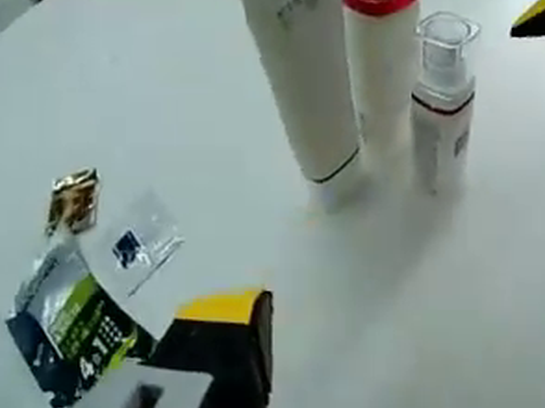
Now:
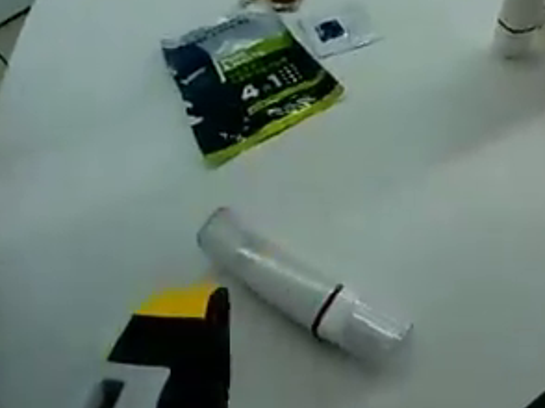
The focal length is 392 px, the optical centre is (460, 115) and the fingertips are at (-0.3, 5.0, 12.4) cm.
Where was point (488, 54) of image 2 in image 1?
[311, 212]
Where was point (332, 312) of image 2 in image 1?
out of view
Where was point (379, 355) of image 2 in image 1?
out of view
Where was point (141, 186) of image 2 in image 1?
out of view
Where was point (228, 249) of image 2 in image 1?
out of view
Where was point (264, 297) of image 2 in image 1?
out of view
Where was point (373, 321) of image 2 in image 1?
out of view
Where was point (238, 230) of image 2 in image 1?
out of view
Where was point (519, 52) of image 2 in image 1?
[352, 187]
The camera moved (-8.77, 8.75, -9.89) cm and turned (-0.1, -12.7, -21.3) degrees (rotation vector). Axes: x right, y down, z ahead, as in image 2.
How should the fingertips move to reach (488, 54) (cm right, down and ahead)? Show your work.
In image 1: (311, 212)
Lens distortion: large, but it has little effect on this depth
Corrected for the turn = (311, 212) rotated by (0.1, 12.7, 21.3) degrees = (380, 164)
Shift in y = 164 − 54 = 110 px
Pixels from centre = 164 − 115 = 49 px
Depth = (focal length × move down − pixels from centre × move ahead) / shift = (392 × 8.75 − 49 × (-9.89)) / 110 = (3430 − (-484.61)) / 110 = 3914.61 / 110 = 35.6 cm
Right of the camera = (x − centre x) × depth / focal length = (488 − 460) × 35.6 / 392 = 2.5 cm
Down from the camera = (y − centre y) × depth / focal length = (54 − 115) × 35.6 / 392 = -5.5 cm
Offset = (right, down, depth) − fingertips = (2.5, -5.5, 35.6) − (-0.3, 5.0, 12.4) = (2.8, -10.5, 23.2) cm
Between the fingers? no
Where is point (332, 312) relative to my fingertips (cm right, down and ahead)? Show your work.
In image 1: out of view, so can't triangulate
Depth by eye ≈ 16.2 cm
Right of the camera ≈ -6.1 cm
Down from the camera ≈ 9.4 cm
Offset = (right, down, depth) − fingertips = (-6.1, 9.4, 16.2) − (-0.3, 5.0, 12.4) = (-5.8, 4.4, 3.8) cm
Between the fingers? no
